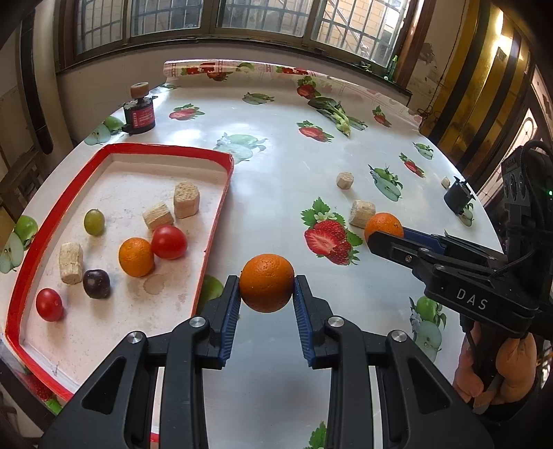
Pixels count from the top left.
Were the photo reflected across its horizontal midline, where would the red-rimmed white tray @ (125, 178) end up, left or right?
Left
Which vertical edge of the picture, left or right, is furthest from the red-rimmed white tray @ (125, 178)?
Right
